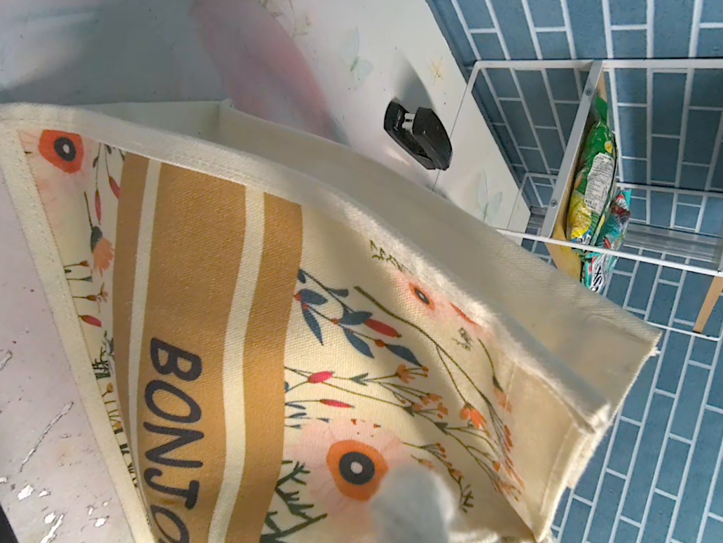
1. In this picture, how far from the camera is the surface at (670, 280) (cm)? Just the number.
79.2
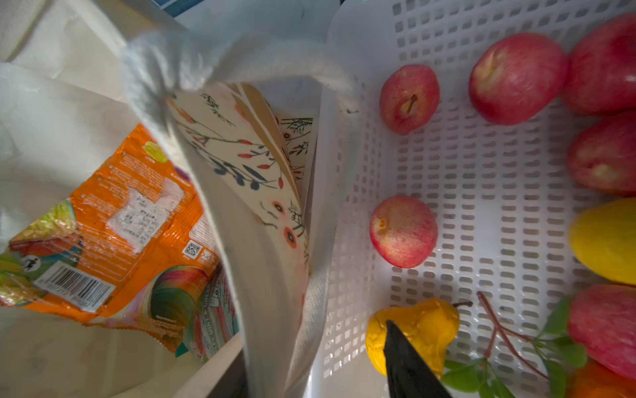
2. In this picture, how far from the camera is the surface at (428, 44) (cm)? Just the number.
20.3
